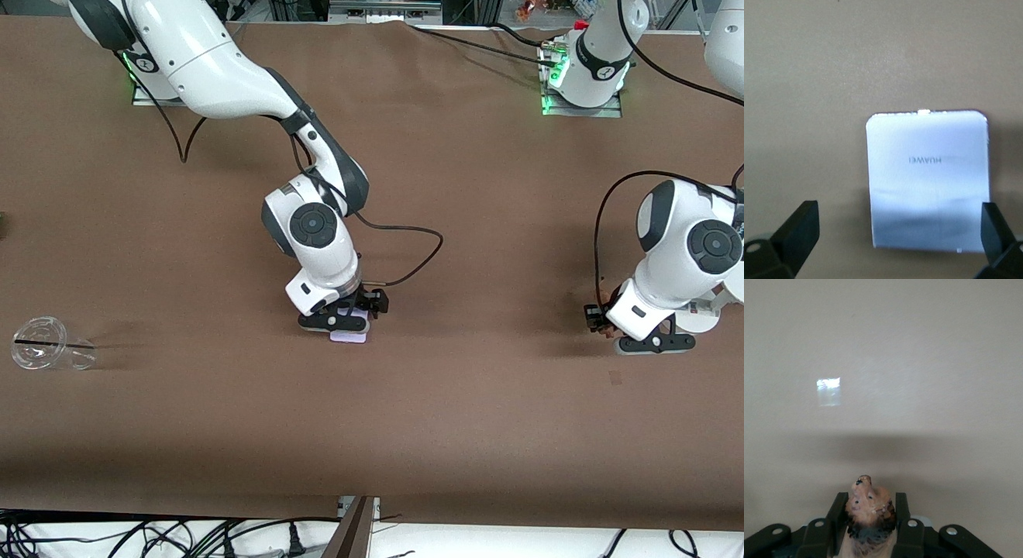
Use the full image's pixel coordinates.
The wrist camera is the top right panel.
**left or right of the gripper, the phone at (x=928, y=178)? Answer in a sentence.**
For alignment with the phone at (x=928, y=178), the direction of travel is right.

